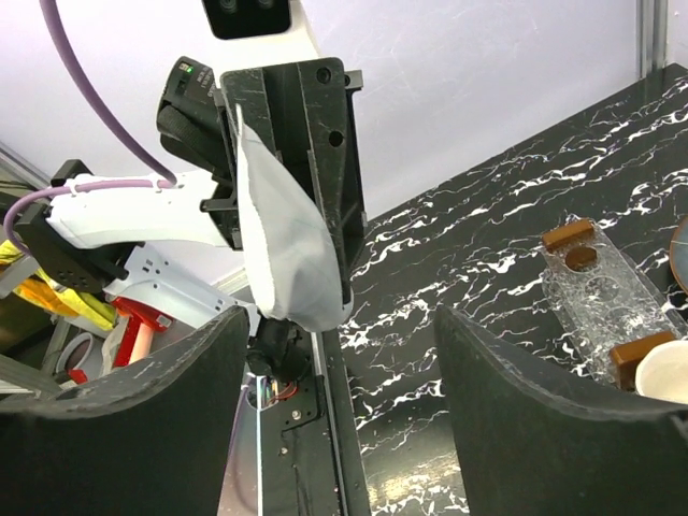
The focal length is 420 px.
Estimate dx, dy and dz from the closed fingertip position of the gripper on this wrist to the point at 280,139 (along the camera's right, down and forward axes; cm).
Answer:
(-3.5, -8.5, 7.5)

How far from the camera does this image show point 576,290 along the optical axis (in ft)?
1.63

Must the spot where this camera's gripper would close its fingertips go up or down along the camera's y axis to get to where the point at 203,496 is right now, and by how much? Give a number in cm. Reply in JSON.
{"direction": "down", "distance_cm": 3.2}

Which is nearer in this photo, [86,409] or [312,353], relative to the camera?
[86,409]

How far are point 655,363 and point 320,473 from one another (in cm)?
43.1

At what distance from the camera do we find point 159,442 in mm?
72

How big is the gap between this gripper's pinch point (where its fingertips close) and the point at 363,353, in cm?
54.0

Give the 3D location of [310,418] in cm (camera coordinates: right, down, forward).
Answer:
(-5.8, 23.8, 64.0)

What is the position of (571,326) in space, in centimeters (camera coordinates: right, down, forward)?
(28.9, 8.2, 54.1)

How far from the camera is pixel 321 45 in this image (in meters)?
0.65

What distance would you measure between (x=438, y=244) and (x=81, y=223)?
526 mm

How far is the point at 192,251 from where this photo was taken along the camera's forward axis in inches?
35.57

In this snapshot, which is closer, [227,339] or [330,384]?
[227,339]

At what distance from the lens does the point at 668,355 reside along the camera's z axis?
374 mm

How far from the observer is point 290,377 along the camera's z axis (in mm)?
678

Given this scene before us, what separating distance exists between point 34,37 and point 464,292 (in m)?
0.72

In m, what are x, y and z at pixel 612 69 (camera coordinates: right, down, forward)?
(0.474, -0.347, 0.747)

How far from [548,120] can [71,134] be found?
83.5cm

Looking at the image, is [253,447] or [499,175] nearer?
[253,447]

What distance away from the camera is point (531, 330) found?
0.56m

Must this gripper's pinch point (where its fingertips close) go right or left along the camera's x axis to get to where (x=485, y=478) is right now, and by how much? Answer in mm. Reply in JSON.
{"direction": "right", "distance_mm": 30}

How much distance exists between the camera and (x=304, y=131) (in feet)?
0.73

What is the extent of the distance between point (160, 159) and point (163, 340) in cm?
41.7

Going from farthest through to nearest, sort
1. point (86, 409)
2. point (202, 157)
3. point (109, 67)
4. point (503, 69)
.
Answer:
point (503, 69) > point (109, 67) > point (202, 157) > point (86, 409)

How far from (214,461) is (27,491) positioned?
59mm

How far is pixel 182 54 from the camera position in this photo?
62.6 cm

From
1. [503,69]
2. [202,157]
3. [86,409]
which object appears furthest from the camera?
[503,69]
